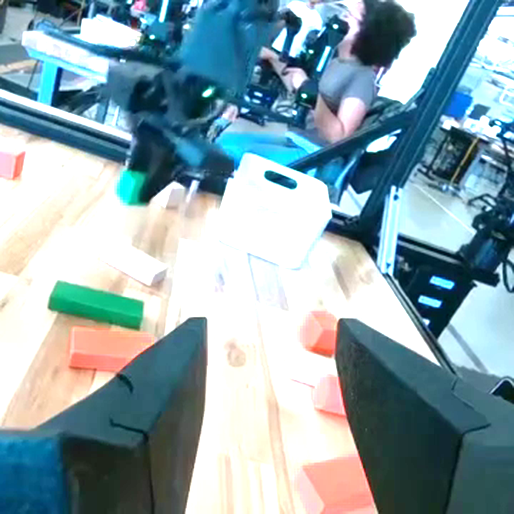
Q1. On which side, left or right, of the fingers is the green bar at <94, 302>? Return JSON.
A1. {"result": "left"}

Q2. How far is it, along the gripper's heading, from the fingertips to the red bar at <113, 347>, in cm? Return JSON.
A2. {"result_cm": 19.8}

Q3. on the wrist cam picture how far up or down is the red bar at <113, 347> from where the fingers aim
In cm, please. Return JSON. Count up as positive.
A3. {"up_cm": -11.9}

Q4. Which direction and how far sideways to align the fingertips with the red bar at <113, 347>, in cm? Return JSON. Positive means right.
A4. {"right_cm": -10.1}

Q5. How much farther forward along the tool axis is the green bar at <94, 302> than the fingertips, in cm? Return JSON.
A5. {"result_cm": 24.8}

